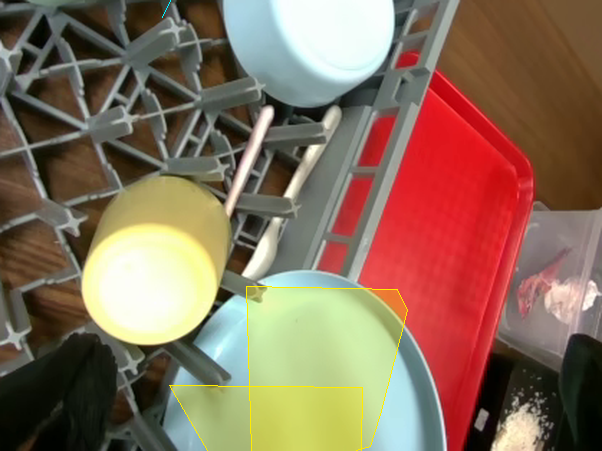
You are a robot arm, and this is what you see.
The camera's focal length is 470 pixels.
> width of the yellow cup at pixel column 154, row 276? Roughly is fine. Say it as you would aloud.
Six centimetres.
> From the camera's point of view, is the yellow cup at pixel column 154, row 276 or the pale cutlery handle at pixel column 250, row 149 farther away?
The pale cutlery handle.
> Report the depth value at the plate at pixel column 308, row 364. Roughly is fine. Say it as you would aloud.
Twenty-eight centimetres.
